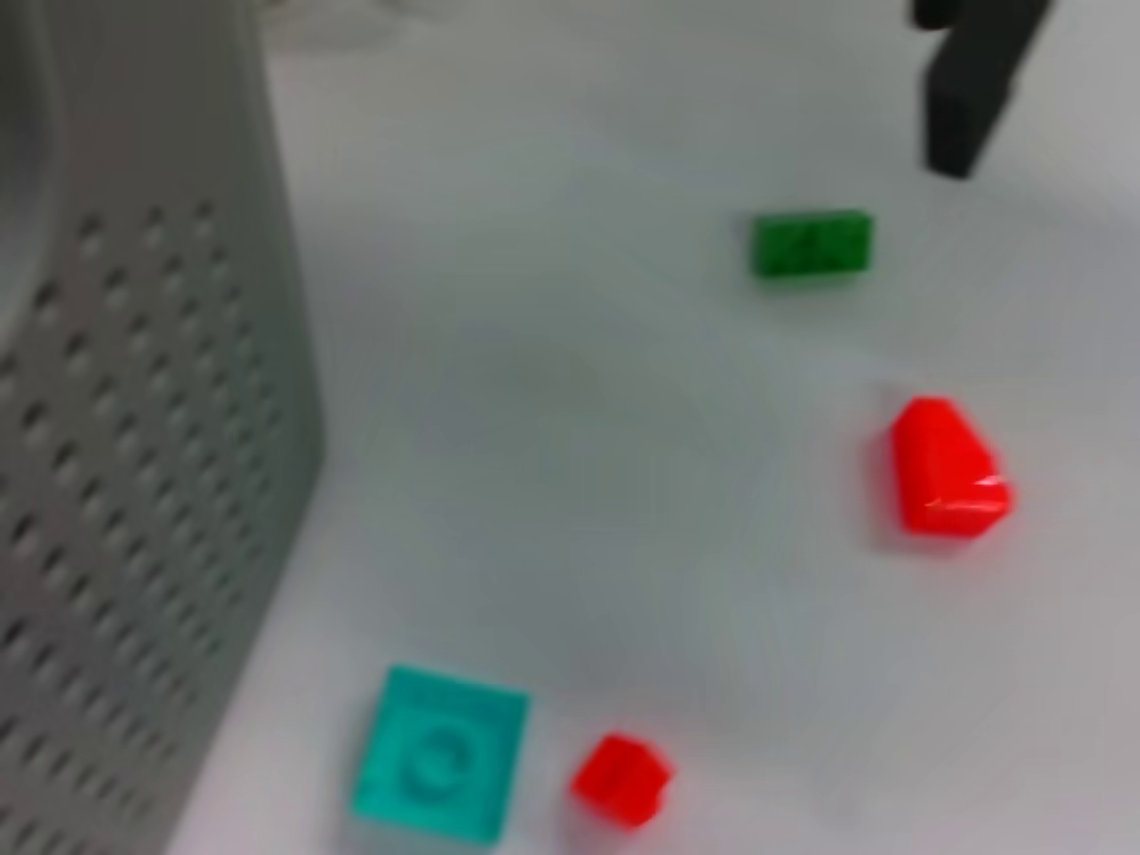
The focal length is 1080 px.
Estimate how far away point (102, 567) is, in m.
0.153
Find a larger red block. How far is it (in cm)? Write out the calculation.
Pixel: (944, 467)
Opposite edges: (937, 397), (960, 536)
Size in the image = sqrt((960 - 937)^2 + (536 - 397)^2) = 141 px
True size ≈ 3.5 cm
Distance from the camera = focal length * true size / size in the image = 1080 * 3.5 / 141 = 26.8 cm
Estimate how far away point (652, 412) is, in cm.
28.3
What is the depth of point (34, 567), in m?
0.135
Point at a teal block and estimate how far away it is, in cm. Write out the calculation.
Pixel: (440, 754)
Opposite edges: (363, 744), (513, 776)
Size in the image = sqrt((513 - 363)^2 + (776 - 744)^2) = 153 px
True size ≈ 3.3 cm
Distance from the camera = focal length * true size / size in the image = 1080 * 3.3 / 153 = 23.3 cm
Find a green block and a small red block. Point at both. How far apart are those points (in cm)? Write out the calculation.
Green block: at (811, 244), depth ≈ 30.2 cm
Small red block: at (622, 779), depth ≈ 22.8 cm
Gap across the image ≈ 13.7 cm
Depth gap = 30.2 - 22.8 = 7.4 cm
Total distance = sqrt(gap across the image^2 + depth gap^2) = sqrt(13.7^2 + 7.4^2) = 15.6 cm
